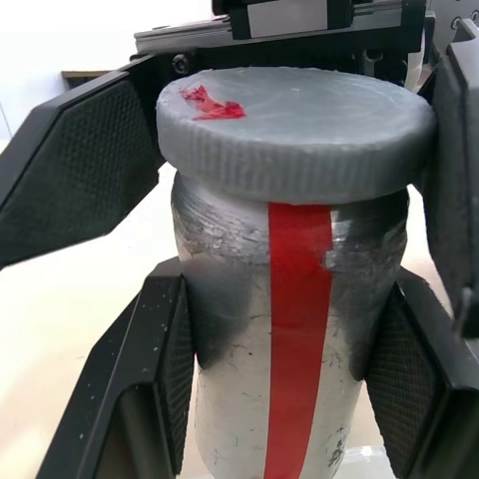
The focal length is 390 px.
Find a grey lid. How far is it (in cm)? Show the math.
Pixel: (325, 120)
Endpoints: (157, 128), (431, 143)
Size in the image = √((431 - 157)² + (143 - 128)²) = 274 px
Real size ≈ 4.4 cm
Depth = focal length · real size / size in the image = 390 · 4.4 / 274 = 6.3 cm
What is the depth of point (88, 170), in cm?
7.2
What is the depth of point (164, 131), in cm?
6.3
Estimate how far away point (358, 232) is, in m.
0.061
